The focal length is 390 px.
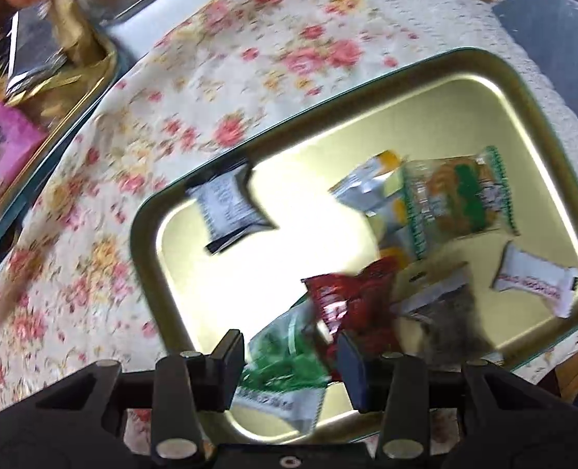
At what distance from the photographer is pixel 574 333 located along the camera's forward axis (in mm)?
228

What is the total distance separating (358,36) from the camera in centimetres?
27.9

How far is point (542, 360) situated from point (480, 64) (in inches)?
8.86

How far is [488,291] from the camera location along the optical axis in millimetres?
241

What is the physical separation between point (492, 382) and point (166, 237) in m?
0.262

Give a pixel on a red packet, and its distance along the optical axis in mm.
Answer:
(350, 298), 233 mm

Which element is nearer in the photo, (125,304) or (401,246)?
(401,246)

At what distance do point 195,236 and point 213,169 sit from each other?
5.5 cm

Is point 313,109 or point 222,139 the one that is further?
point 222,139

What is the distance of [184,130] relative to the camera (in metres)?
0.303

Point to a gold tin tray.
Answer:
(557, 153)

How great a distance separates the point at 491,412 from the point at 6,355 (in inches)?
18.03

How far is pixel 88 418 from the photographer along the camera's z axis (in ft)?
0.195

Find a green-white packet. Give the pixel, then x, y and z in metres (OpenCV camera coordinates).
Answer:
(288, 365), at (0.000, 0.086, 0.243)

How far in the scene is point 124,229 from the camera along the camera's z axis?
306mm

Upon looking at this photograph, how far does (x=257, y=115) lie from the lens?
291 millimetres

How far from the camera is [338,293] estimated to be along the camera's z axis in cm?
23.5

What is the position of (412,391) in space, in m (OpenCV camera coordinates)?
(0.026, 0.033, 0.074)

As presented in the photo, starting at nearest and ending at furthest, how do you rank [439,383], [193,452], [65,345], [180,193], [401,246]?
[193,452]
[439,383]
[401,246]
[180,193]
[65,345]

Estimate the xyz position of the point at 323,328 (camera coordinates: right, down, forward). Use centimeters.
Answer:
(2.2, 6.0, 23.9)
